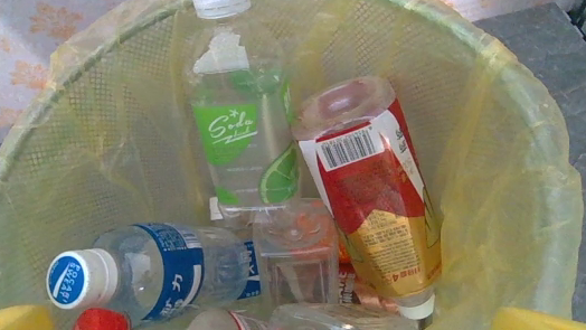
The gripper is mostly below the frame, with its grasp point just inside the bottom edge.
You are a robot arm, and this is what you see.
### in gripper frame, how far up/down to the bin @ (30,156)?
down 2.8 centimeters

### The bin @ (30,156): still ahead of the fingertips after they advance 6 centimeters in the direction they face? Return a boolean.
true

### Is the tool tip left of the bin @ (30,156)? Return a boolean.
false

